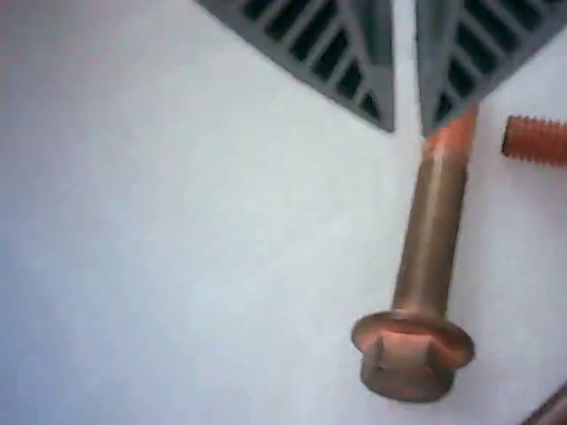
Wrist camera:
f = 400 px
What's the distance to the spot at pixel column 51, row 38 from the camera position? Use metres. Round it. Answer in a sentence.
The depth is 0.18 m.
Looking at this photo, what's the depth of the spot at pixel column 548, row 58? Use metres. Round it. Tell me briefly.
About 0.17 m from the camera.
